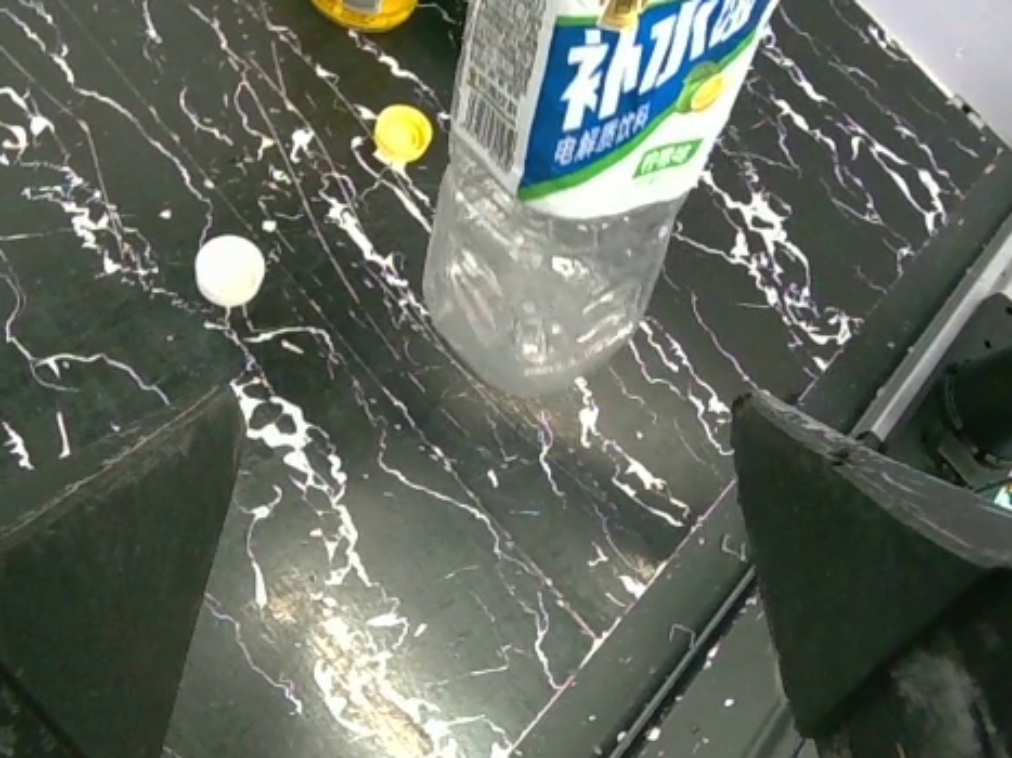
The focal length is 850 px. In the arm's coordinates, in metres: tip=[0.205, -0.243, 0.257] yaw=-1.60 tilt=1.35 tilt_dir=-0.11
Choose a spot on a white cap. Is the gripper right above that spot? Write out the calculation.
White cap: at (230, 267)
Going straight down, the gripper lands at: (293, 589)
Offset right in the image ~ -0.046 m
Offset up in the image ~ 0.140 m
Image right, in the arm's axes = (cos(yaw), sin(yaw)) = (cos(-1.60), sin(-1.60)) = (-0.029, -1.000)
Image up, in the arm's axes = (-sin(yaw), cos(yaw)) = (1.000, -0.029)
Move = offset right * image right + offset up * image up = -0.046 * (-0.029, -1.000) + 0.140 * (1.000, -0.029) = (0.141, 0.042) m
Target = tip + move = (0.205, -0.243) + (0.141, 0.042) = (0.346, -0.201) m
Distance to move = sqrt(0.141**2 + 0.042**2) = 0.147 m
Lined up (within 0.02 m)? 0.147 >= 0.02, so no
